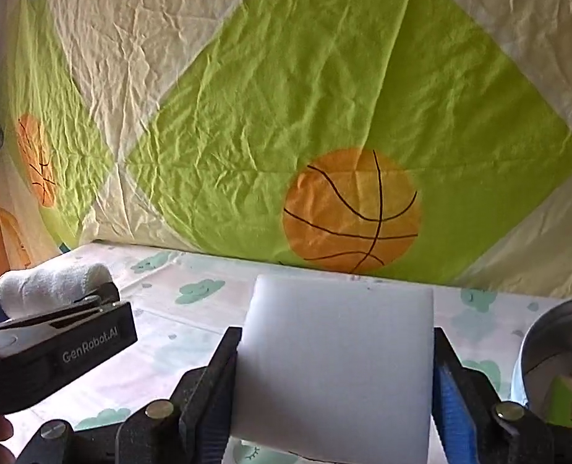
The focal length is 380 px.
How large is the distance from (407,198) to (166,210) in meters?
0.302

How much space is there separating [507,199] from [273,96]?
0.256m

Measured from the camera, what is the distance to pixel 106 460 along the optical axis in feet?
0.212

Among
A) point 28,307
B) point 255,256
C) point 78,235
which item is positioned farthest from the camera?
point 78,235

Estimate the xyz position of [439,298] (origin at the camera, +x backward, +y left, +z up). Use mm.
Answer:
(-367, -158, -70)

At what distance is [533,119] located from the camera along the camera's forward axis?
0.926 feet

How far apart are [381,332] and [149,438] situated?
67 millimetres

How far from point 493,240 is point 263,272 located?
26.3 centimetres

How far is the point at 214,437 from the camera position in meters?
0.081

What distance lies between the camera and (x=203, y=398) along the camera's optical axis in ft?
0.270

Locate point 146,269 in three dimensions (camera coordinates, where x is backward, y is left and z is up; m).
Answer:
(-0.479, 0.185, -0.049)

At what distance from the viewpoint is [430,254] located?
1.248 ft

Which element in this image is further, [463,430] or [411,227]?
[411,227]

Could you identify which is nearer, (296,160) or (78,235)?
(296,160)

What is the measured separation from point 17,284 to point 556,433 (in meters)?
0.264

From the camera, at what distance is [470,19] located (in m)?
0.274

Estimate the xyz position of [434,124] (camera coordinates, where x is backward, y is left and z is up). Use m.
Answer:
(-0.319, -0.134, 0.100)

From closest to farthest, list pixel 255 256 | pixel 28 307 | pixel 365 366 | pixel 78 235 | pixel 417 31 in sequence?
pixel 365 366 < pixel 28 307 < pixel 417 31 < pixel 255 256 < pixel 78 235

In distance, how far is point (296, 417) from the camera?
0.303ft

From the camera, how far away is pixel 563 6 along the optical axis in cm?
23.2

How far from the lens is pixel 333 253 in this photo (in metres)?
0.416

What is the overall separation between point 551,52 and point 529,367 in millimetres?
273

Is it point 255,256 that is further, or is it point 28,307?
point 255,256
